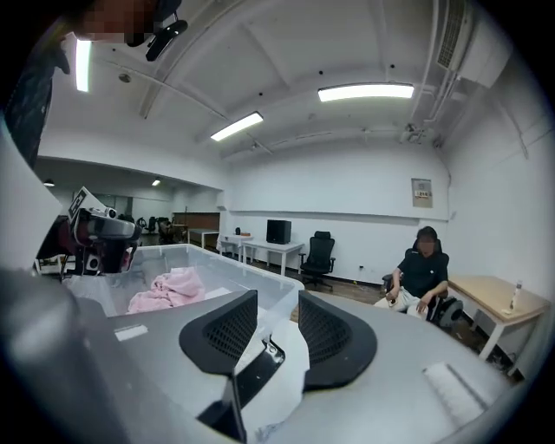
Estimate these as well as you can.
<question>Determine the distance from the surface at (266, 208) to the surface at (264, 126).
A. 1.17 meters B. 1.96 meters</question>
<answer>B</answer>
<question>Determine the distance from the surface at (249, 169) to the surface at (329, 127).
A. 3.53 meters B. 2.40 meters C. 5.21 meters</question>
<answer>B</answer>
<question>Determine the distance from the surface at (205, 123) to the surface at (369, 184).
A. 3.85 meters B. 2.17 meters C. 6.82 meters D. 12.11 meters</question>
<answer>A</answer>
